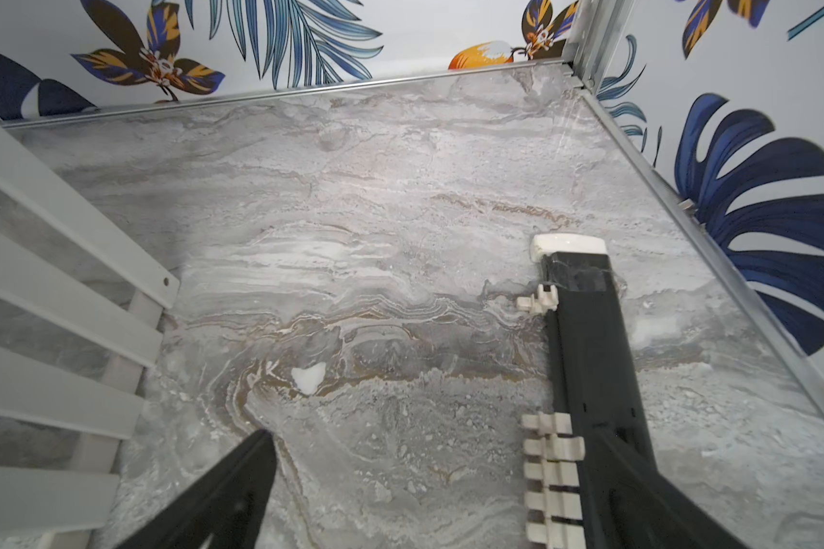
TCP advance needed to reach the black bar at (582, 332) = 98 millimeters
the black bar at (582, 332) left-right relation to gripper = right
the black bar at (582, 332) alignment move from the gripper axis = right: 89 millimeters, down: 35 millimeters
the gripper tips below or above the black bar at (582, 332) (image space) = below
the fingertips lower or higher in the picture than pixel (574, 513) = higher
